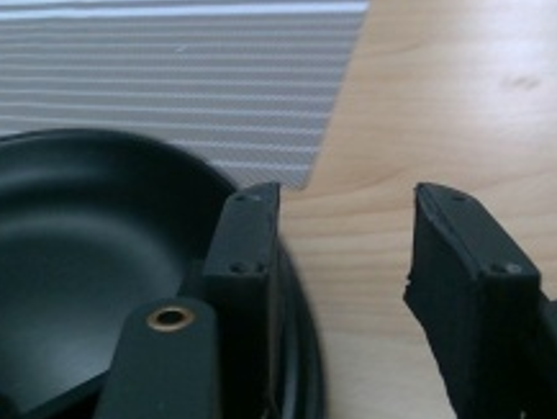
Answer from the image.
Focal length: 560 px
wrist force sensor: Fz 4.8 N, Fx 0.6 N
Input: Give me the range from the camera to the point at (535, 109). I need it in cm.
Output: It's 25.1 cm away.
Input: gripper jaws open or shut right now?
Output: open
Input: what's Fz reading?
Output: 4.8 N
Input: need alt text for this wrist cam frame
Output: Open gripper jaws at the edge of a round black pan, with a striped grey mat on a light wood surface.
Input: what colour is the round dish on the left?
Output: black
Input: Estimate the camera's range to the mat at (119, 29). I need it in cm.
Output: About 37.9 cm from the camera.
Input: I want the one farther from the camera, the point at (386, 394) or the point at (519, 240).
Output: The point at (519, 240) is further.
